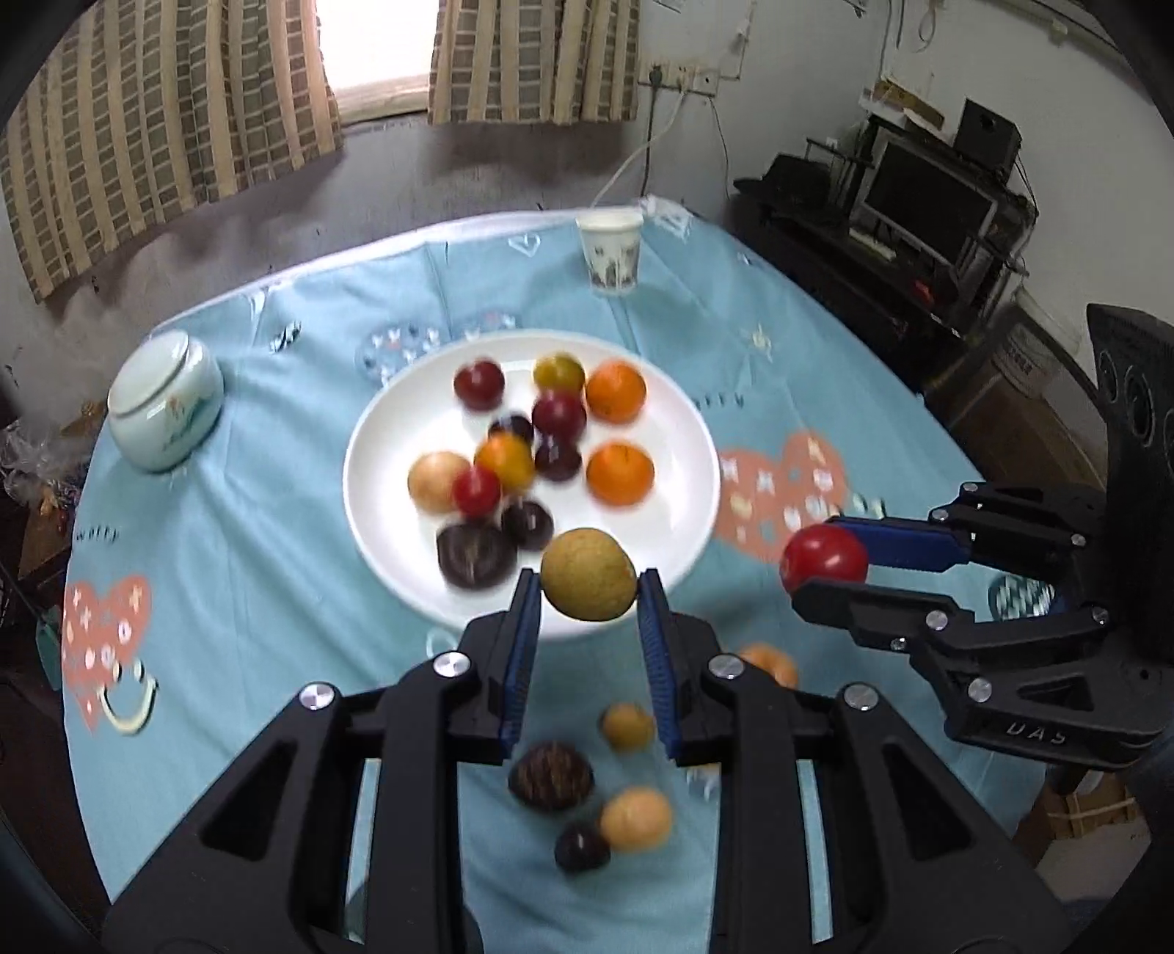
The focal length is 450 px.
(1) If the two objects were slid sideways until they lined up along the camera's line of sight, which would block the other from view, the big dark fruit at (x=475, y=555) or the paper cup?
Solution: the big dark fruit
(2) Does the paper cup miss out on being the less distant of it and the dark brown fruit at (x=552, y=776) from the lens?
Solution: yes
(3) If the two objects were actually the same size, which would look smaller in the image, the dark purple round fruit at (x=556, y=459) or the dark brown fruit at (x=552, y=776)?
Solution: the dark purple round fruit
